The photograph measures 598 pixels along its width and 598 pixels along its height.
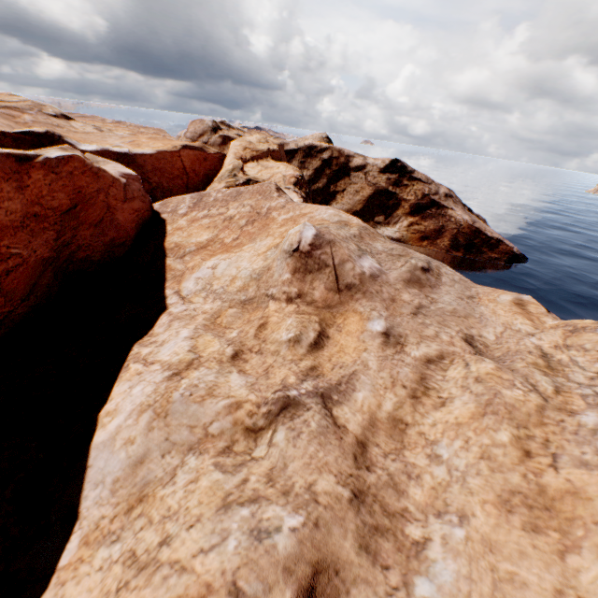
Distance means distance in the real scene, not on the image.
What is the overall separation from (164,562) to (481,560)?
6.19 m

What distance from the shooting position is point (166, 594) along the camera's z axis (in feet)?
17.4

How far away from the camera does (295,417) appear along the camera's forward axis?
8.42m

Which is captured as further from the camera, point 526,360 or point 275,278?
point 275,278

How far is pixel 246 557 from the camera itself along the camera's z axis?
220 inches

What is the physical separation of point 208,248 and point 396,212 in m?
31.1

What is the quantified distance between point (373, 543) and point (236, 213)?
58.2 ft

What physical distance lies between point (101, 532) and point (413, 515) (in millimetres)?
7237

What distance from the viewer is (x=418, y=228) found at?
40094 mm

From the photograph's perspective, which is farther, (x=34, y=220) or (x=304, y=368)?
(x=34, y=220)

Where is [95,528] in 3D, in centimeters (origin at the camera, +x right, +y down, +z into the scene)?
(-476, 537, 700)

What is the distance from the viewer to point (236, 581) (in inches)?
210

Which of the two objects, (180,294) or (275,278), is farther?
(180,294)

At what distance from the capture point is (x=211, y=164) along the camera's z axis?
109ft

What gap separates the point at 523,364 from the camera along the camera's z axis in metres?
9.62

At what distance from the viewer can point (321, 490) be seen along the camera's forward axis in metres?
6.83

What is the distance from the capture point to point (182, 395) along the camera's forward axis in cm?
928

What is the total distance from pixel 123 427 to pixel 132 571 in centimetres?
379

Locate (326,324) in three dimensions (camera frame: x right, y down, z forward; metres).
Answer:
(1.08, 1.01, 11.70)

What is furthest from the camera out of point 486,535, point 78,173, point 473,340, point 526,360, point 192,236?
point 192,236

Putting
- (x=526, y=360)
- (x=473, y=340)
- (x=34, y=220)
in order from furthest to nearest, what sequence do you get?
1. (x=34, y=220)
2. (x=473, y=340)
3. (x=526, y=360)

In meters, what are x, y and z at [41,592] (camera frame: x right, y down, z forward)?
(-5.28, 6.02, 6.13)

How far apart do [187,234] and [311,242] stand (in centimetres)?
1001
